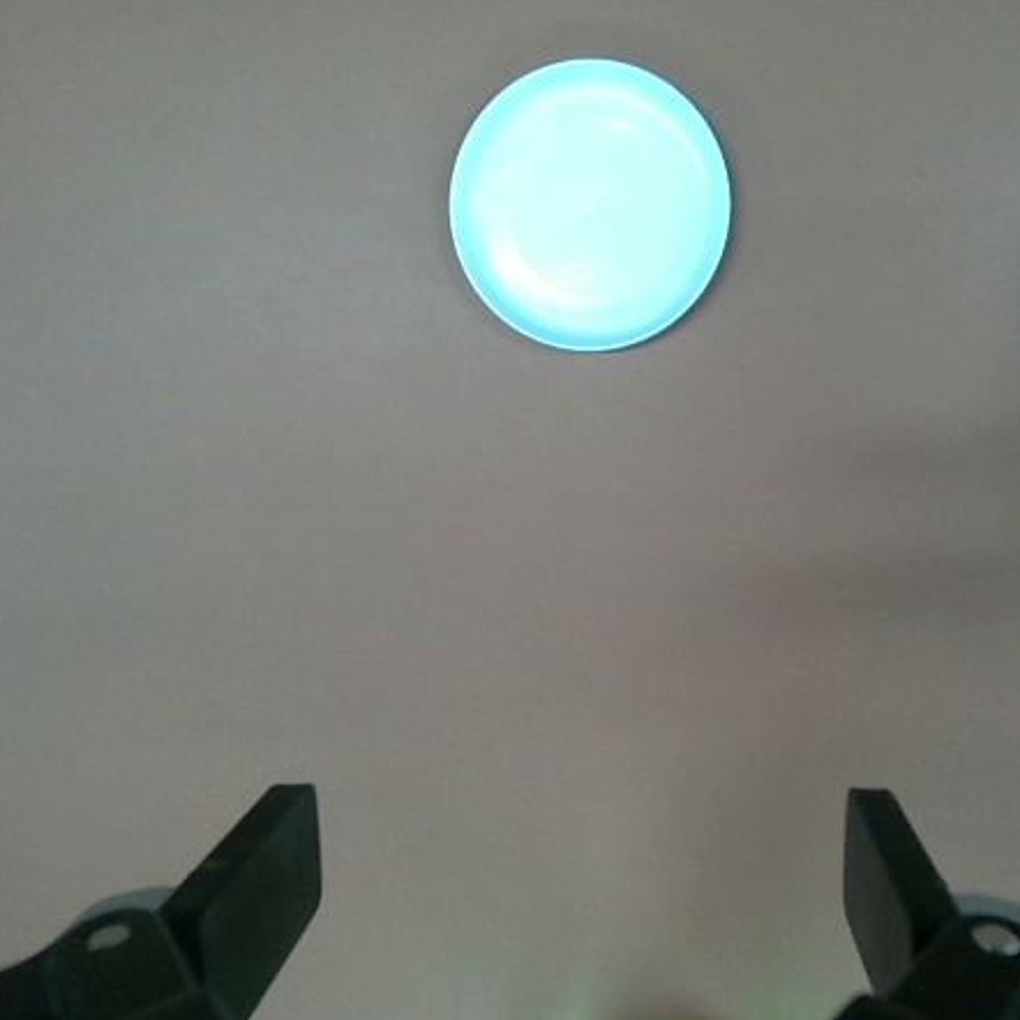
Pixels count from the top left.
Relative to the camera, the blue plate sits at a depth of 59.7cm.
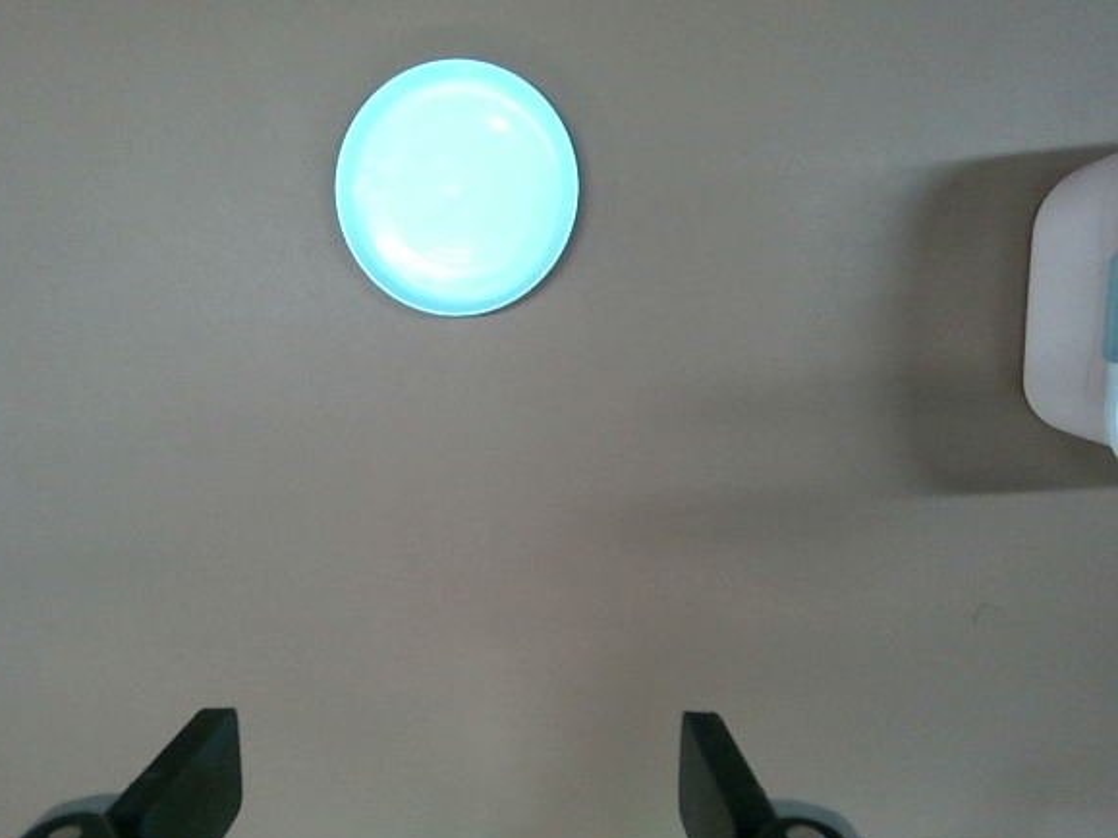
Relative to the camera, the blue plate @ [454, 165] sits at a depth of 57.1cm.
